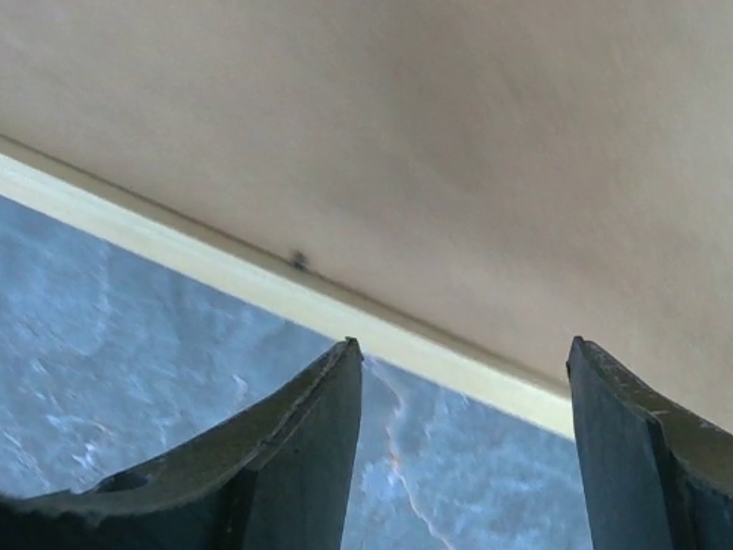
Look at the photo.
Input: From where this photo was taken, how far away is point [700, 274], in inches?
Output: approximately 6.5 inches
Input: Of point [381, 505] and point [520, 398], which has the smaller depth?
Output: point [520, 398]
Input: Which would the camera see as farther away: point [208, 529] or point [651, 54]?
Output: point [651, 54]
Input: what depth is point [572, 51] at
Measure in inches.
Output: approximately 5.8 inches
Input: I want to know how far point [526, 220] is from point [572, 51]. Measure in inches.
Output: approximately 1.9 inches
Input: Tell me how far into the scene point [526, 220] sits, measured from the camera. Measure in inches.
Output: approximately 7.0 inches
